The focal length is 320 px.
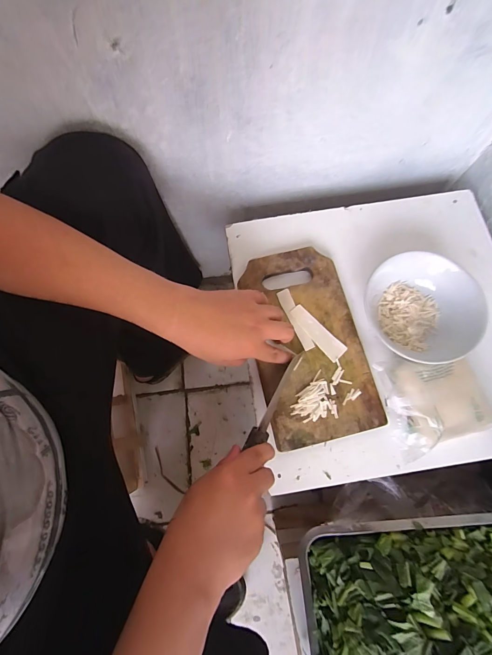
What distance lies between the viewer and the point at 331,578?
420 millimetres

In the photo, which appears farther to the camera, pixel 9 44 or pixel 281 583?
pixel 281 583

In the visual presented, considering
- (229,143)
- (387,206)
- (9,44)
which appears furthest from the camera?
(387,206)

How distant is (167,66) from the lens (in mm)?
346

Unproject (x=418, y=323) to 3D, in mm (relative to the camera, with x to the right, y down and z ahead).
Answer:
(249, -6, 458)

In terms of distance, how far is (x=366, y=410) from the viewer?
1.414ft

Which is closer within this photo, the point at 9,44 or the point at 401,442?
the point at 9,44

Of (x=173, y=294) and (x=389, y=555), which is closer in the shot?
(x=173, y=294)

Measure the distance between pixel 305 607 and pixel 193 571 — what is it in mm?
245

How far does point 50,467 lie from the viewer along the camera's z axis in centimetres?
34.5

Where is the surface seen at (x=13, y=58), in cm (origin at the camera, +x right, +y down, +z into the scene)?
(-23.5, -27.2, 32.0)

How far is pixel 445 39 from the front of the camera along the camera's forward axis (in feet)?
1.161

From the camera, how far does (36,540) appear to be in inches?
12.45

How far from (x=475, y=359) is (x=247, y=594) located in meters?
0.642

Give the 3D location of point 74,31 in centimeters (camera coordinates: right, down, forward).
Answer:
(-16.5, -28.6, 30.6)

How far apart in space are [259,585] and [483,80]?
3.101ft

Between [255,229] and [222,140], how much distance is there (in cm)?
13.8

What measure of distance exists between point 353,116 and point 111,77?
30.9 centimetres

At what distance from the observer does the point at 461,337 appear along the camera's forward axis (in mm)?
429

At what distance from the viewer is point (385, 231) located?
1.702 ft

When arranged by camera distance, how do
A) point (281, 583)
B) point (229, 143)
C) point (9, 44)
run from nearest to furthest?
point (9, 44)
point (229, 143)
point (281, 583)

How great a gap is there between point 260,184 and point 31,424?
481 millimetres

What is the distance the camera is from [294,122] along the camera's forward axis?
433 millimetres
